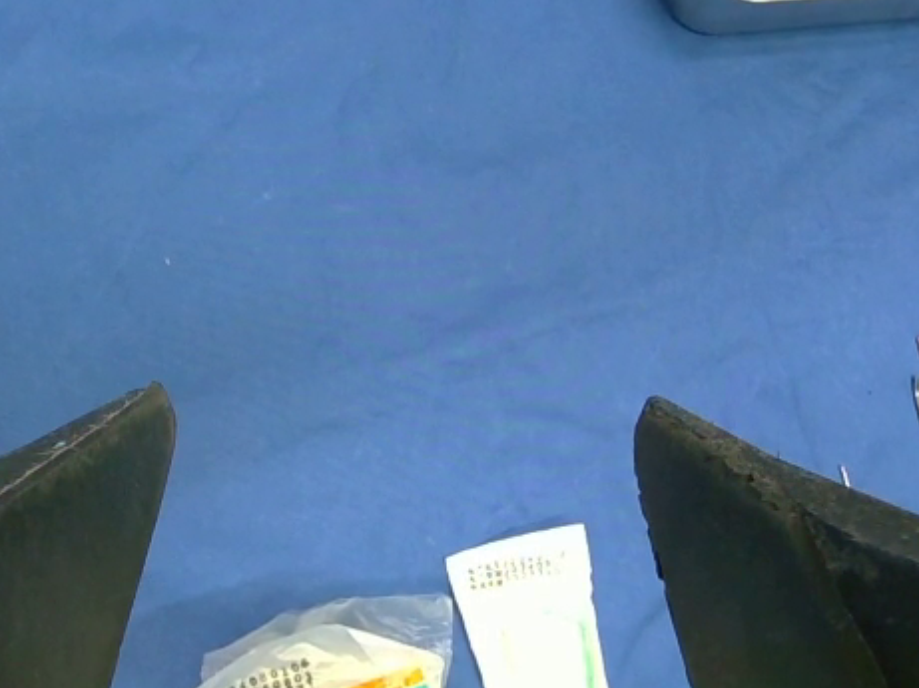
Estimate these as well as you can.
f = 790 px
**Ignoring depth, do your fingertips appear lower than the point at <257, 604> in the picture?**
no

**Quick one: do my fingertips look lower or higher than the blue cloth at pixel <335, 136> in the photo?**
lower

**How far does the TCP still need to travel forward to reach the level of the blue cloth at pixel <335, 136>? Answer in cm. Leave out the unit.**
19.9

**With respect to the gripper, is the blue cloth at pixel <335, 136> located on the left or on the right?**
left

